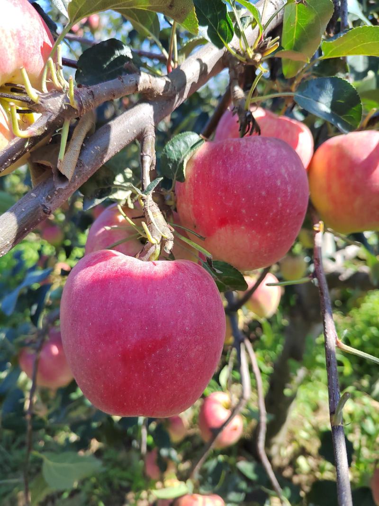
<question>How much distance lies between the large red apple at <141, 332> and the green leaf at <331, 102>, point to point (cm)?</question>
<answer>19.4 centimetres</answer>
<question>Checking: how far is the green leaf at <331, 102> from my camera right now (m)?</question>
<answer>0.321 metres</answer>
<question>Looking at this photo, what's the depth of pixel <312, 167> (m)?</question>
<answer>0.385 metres</answer>
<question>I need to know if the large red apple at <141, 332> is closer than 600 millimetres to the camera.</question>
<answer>Yes</answer>
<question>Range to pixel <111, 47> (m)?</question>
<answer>0.317 metres</answer>
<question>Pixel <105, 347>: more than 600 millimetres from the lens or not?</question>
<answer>No</answer>
